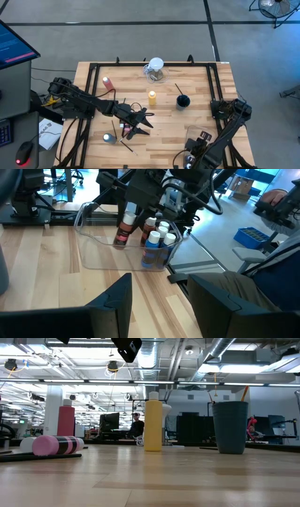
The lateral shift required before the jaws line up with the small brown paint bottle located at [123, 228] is 3 inches to the left.
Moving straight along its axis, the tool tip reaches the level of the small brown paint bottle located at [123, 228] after 10 inches.
